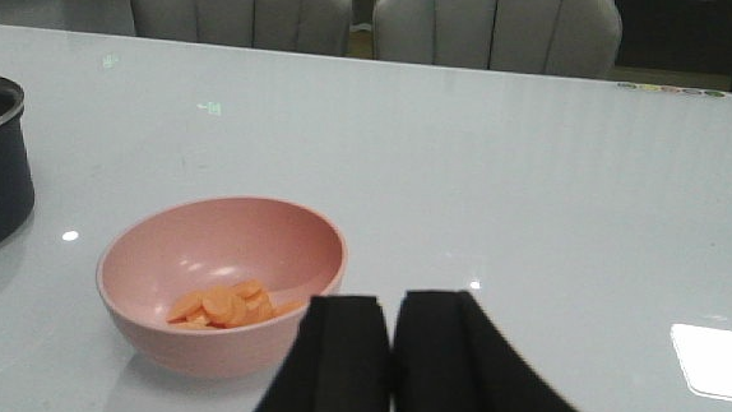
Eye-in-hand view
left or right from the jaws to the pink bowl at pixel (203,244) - left
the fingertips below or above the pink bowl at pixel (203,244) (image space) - below
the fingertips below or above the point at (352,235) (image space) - below
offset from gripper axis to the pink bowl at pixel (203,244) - left 12 centimeters and down 12 centimeters
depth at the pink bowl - 41 centimeters
